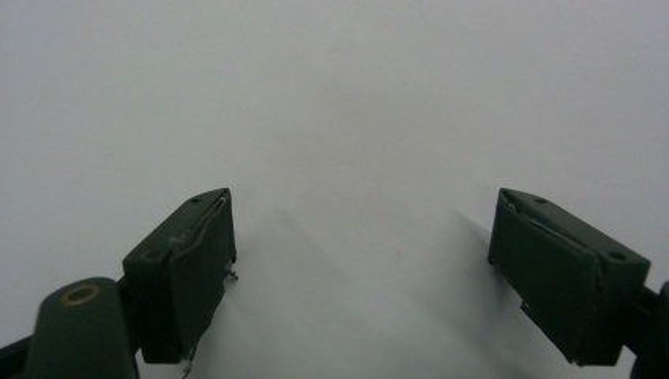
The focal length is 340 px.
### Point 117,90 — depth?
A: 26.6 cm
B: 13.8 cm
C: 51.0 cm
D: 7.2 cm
B

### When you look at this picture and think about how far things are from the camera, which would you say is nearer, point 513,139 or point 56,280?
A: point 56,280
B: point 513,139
A

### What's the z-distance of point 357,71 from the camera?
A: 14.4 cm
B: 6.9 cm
A

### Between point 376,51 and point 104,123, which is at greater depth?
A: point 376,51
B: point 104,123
A

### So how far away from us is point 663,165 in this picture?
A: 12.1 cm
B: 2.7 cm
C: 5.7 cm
A

